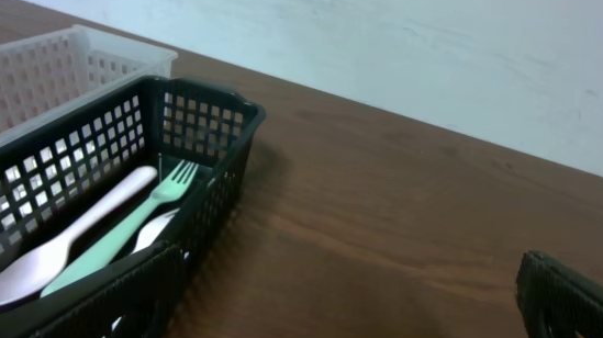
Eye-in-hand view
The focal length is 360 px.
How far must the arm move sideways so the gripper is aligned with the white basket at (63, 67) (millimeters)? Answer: 300 mm left.
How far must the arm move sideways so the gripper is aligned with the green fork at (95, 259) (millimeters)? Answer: 177 mm left.
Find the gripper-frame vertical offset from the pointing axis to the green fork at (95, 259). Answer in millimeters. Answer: 105 mm down.
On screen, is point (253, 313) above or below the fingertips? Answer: Below.
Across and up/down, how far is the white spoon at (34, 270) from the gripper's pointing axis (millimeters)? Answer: 205 mm left / 100 mm down.
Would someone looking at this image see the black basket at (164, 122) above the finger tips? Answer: Yes.
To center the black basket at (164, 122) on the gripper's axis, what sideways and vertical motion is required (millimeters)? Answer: 186 mm left / 57 mm down.
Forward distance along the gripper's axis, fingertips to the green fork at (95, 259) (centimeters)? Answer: Approximately 11.8 cm.
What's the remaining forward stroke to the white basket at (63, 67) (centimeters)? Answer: Approximately 29.6 cm.
